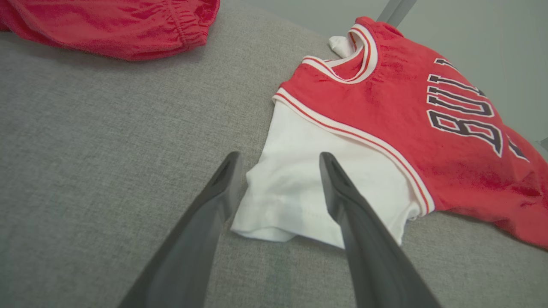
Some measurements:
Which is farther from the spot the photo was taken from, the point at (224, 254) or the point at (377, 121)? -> point at (377, 121)
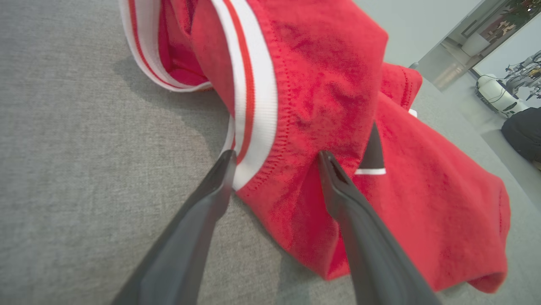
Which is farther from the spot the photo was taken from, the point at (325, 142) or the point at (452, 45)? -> point at (452, 45)
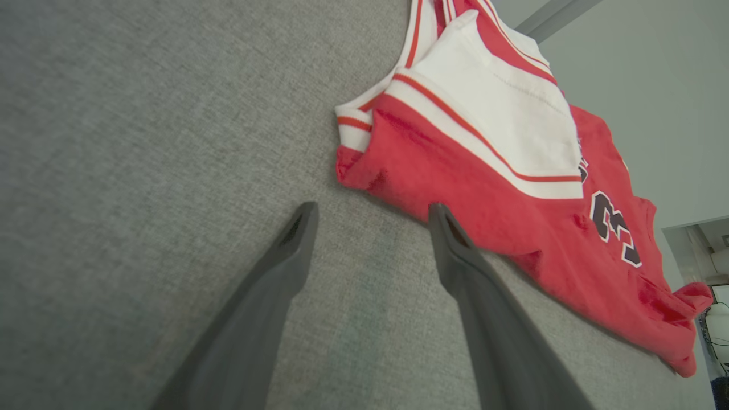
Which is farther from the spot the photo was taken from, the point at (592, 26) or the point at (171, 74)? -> point at (592, 26)
